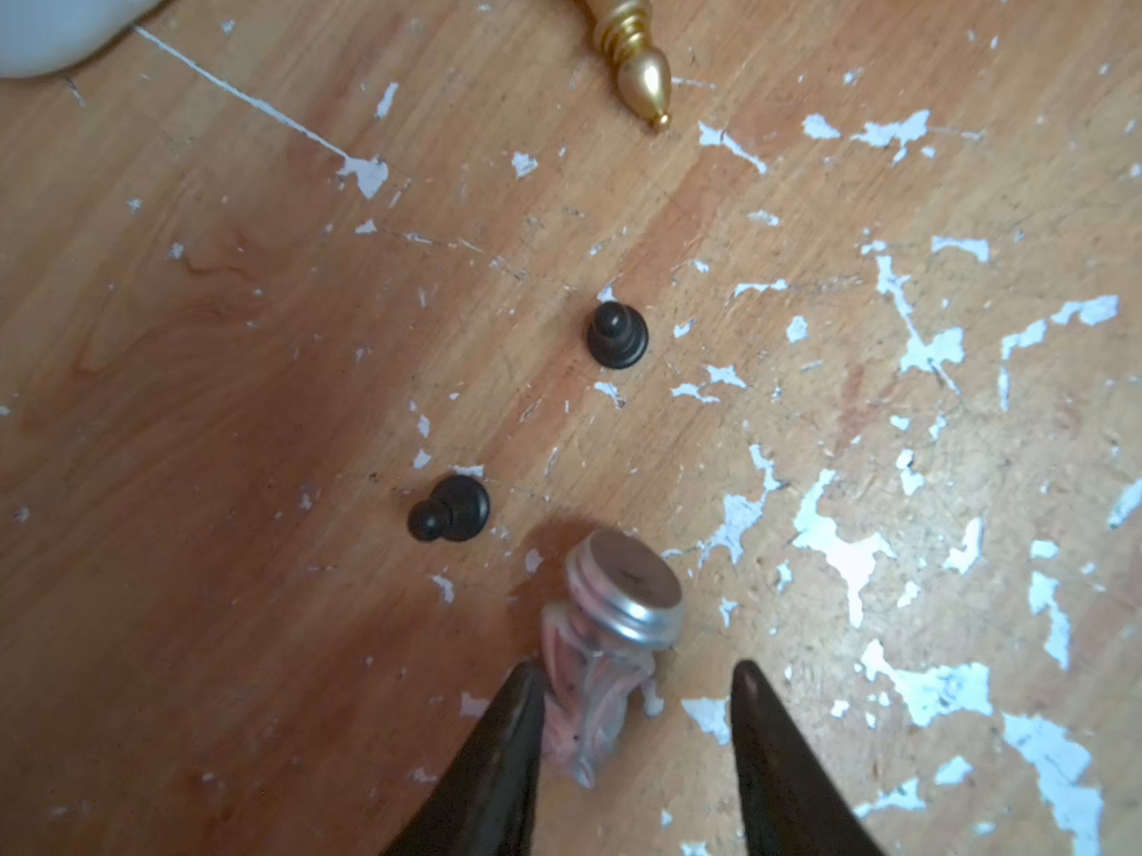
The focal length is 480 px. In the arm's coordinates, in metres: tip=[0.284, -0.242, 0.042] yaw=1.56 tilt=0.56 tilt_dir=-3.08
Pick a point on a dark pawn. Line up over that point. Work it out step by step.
Dark pawn: pixel (451, 515)
Where the gripper would land: (636, 660)
Gap right in the image ≈ -0.045 m
Gap up in the image ≈ 0.030 m
Image right, in the arm's axes = (cos(yaw), sin(yaw)) = (cos(1.56), sin(1.56)) = (0.011, 1.000)
Image up, in the arm's axes = (-sin(yaw), cos(yaw)) = (-1.000, 0.011)
Move = gap right × image right + gap up × image up = -0.045 × (0.011, 1.000) + 0.030 × (-1.000, 0.011) = (-0.030, -0.045) m
New position = tip + move = (0.284, -0.242) + (-0.030, -0.045) = (0.254, -0.287) m
Distance to move = √((-0.030)² + (-0.045)²) = 0.054 m
Lined up before moving (within 0.02 m)? 0.054 ≥ 0.02, so no
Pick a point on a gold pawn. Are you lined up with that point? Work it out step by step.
Gold pawn: pixel (622, 37)
Where the gripper would land: (636, 660)
Gap right in the image ≈ -0.003 m
Gap up in the image ≈ 0.140 m
Image right, in the arm's axes = (cos(yaw), sin(yaw)) = (cos(1.56), sin(1.56)) = (0.011, 1.000)
Image up, in the arm's axes = (-sin(yaw), cos(yaw)) = (-1.000, 0.011)
Move = gap right × image right + gap up × image up = -0.003 × (0.011, 1.000) + 0.140 × (-1.000, 0.011) = (-0.140, -0.001) m
New position = tip + move = (0.284, -0.242) + (-0.140, -0.001) = (0.144, -0.243) m
Distance to move = √((-0.140)² + (-0.001)²) = 0.140 m
Lined up (within 0.02 m)? 0.140 ≥ 0.02, so no
